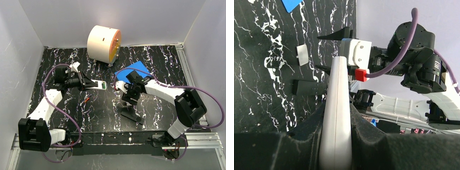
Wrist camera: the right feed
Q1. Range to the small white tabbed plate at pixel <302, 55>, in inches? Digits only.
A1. 15

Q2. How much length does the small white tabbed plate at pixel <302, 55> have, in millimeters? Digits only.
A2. 50

